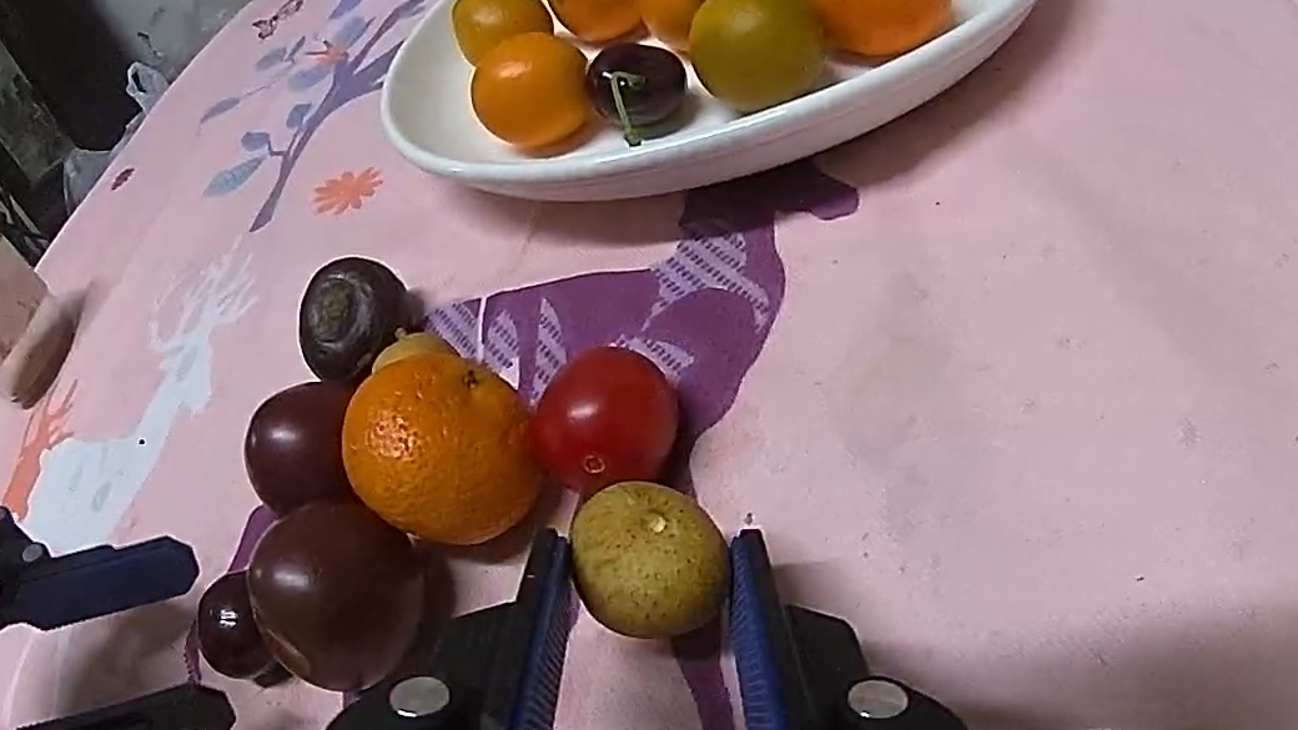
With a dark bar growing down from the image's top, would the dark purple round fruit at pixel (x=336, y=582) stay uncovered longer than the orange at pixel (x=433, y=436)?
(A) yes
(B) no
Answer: A
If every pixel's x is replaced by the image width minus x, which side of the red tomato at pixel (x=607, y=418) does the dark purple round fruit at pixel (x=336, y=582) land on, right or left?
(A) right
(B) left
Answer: A
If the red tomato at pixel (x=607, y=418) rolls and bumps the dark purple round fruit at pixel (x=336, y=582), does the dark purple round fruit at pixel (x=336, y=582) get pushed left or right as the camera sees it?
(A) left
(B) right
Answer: A
